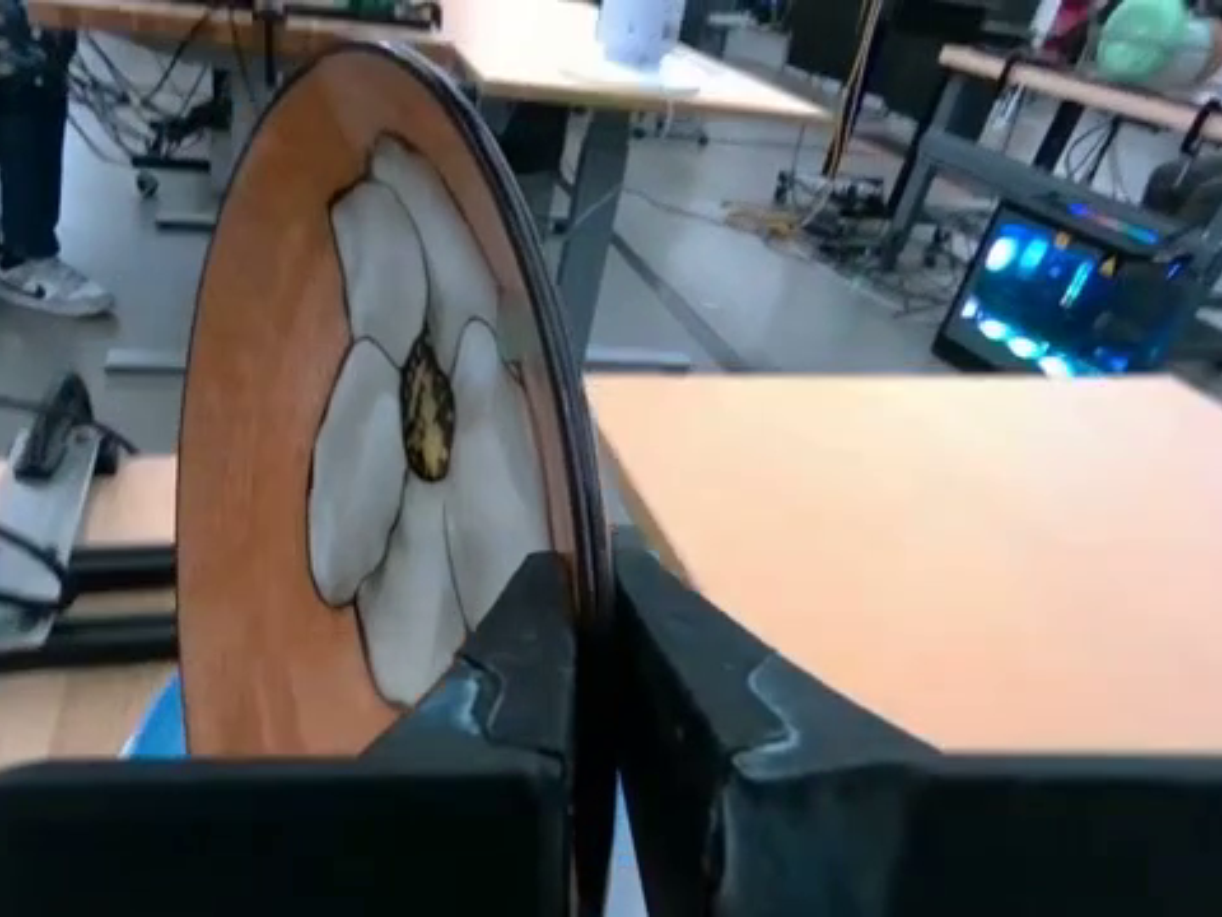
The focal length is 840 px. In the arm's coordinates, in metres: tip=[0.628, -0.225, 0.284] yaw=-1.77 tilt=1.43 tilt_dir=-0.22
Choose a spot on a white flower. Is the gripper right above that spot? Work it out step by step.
White flower: at (426, 480)
Going straight down, the gripper lands at: (579, 600)
Error right in the image ~ -0.023 m
Error up in the image ~ 0.047 m
Image right, in the arm's axes = (cos(yaw), sin(yaw)) = (cos(-1.77), sin(-1.77)) = (-0.198, -0.980)
Image up, in the arm's axes = (-sin(yaw), cos(yaw)) = (0.980, -0.198)
Move = error right * image right + error up * image up = -0.023 * (-0.198, -0.980) + 0.047 * (0.980, -0.198) = (0.051, 0.013) m
New position = tip + move = (0.628, -0.225) + (0.051, 0.013) = (0.679, -0.212) m
Length of the move = sqrt(0.051**2 + 0.013**2) = 0.053 m
Lined up (within 0.02 m)? 0.053 >= 0.02, so no
